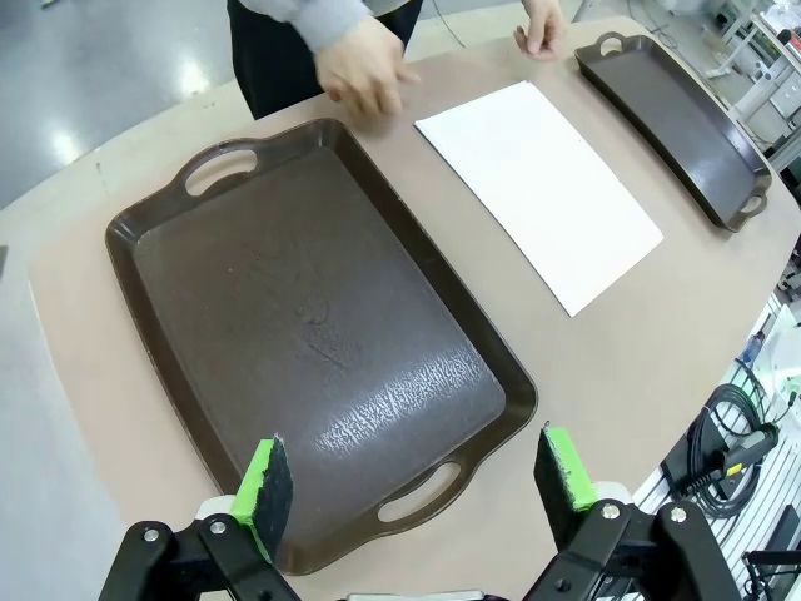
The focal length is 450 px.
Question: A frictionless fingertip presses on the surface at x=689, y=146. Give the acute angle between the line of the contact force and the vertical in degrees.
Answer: 0 deg

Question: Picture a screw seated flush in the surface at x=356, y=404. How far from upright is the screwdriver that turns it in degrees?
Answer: 1 deg

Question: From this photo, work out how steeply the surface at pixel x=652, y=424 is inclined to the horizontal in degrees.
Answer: 0 deg

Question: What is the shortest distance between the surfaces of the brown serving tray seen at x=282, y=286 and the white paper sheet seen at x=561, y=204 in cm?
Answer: 9.7 cm

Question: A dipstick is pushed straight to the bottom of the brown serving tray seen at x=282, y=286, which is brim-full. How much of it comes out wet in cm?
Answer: 1.9 cm

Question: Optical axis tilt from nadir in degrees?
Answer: 23 deg

